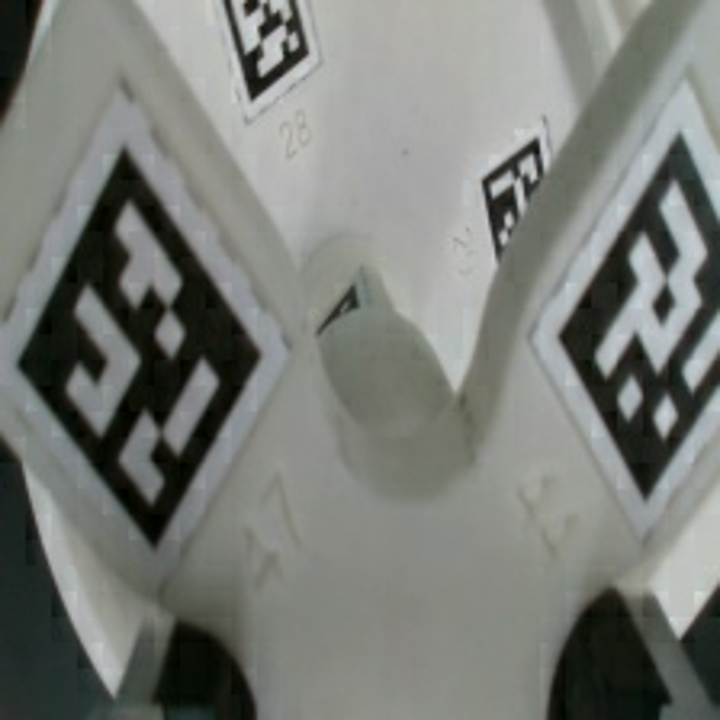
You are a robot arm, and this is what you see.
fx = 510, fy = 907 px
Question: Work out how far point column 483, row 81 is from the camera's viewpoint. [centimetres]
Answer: around 17.0 centimetres

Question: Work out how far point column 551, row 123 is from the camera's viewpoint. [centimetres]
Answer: around 17.4 centimetres

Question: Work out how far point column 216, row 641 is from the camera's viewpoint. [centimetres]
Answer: around 6.1 centimetres

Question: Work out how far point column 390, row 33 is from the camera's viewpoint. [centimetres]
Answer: around 16.4 centimetres

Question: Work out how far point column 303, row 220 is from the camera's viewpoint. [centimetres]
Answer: around 16.1 centimetres

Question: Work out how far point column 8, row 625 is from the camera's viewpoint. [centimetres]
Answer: around 17.4 centimetres

